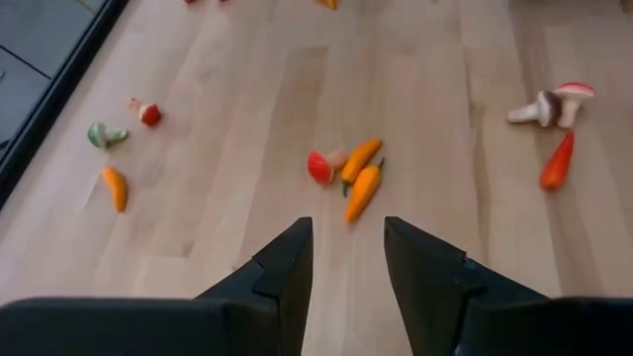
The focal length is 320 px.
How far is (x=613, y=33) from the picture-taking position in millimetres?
289

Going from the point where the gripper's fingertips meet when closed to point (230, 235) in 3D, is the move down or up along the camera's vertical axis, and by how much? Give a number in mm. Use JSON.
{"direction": "down", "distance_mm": 28}

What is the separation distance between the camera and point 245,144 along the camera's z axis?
32.2cm

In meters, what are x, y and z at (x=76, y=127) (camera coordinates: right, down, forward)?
(-0.299, -0.067, 0.392)

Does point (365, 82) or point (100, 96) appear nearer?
point (365, 82)

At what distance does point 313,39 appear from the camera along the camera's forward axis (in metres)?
0.373

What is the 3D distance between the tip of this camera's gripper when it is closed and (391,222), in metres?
0.016

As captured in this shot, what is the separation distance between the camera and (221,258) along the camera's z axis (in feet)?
0.889

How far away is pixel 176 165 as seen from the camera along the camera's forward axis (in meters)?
0.329

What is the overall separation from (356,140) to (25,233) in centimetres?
35.5

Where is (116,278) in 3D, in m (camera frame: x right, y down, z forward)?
(-0.181, 0.087, 0.284)

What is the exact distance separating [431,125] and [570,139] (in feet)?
0.338

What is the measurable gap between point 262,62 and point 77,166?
0.792ft

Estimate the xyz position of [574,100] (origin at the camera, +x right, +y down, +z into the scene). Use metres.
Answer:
(0.198, -0.063, 0.247)

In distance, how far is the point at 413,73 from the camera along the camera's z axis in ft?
1.041

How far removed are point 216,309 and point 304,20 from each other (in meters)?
0.415

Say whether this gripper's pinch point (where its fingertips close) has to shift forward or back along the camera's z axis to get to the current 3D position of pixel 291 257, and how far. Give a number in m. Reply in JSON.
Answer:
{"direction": "back", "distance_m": 0.035}

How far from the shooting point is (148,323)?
0.035 meters

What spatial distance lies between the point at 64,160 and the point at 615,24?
586mm

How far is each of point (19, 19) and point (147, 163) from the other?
3.155 m

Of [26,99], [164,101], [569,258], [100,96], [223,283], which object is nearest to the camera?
[223,283]

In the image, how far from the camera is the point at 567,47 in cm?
29.3

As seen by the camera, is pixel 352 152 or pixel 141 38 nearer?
pixel 352 152

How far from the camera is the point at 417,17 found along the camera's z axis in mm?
352

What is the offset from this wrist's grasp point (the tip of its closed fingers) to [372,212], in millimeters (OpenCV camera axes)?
(33, 6, 152)

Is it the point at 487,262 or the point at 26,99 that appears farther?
the point at 26,99

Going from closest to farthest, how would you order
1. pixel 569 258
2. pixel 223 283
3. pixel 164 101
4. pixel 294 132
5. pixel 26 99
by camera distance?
pixel 223 283
pixel 569 258
pixel 294 132
pixel 164 101
pixel 26 99
